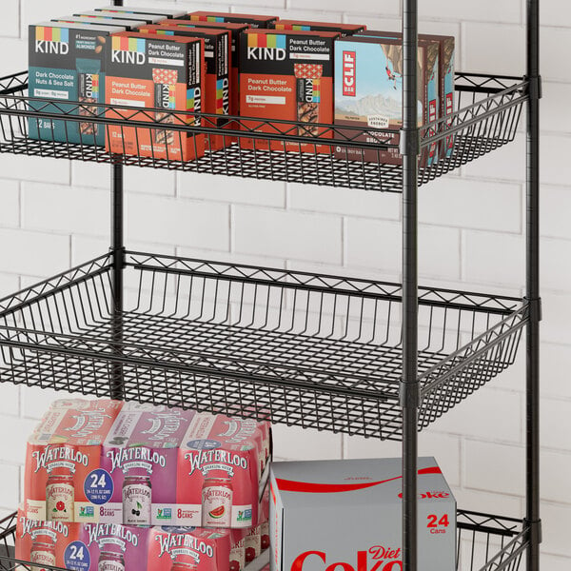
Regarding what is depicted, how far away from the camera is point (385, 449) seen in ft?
15.3

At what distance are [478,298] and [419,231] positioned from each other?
0.19 metres

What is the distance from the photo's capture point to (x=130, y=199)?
4858 millimetres

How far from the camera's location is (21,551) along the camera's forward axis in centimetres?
412

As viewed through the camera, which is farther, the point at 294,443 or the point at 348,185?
the point at 294,443

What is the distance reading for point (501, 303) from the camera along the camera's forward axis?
4209 mm

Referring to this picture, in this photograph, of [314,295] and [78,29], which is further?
[314,295]

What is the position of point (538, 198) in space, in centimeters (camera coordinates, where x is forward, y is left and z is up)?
(391, -48, 16)

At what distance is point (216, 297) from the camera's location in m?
4.64

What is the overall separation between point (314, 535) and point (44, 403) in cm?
168

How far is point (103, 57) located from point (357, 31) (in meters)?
0.47

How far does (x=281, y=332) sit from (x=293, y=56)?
0.96 meters

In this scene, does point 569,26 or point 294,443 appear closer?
point 569,26

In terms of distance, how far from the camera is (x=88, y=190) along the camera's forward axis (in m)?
4.94

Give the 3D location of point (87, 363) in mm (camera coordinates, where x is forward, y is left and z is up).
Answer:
(4296, 411, -161)

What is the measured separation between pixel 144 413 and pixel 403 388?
0.98m

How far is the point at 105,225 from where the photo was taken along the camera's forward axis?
16.2 feet

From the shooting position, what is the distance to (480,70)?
4.19 metres

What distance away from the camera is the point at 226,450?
3.90 m

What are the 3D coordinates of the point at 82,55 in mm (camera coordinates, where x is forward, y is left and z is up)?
(3780, 370, 419)

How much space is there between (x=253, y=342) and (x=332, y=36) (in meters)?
0.89
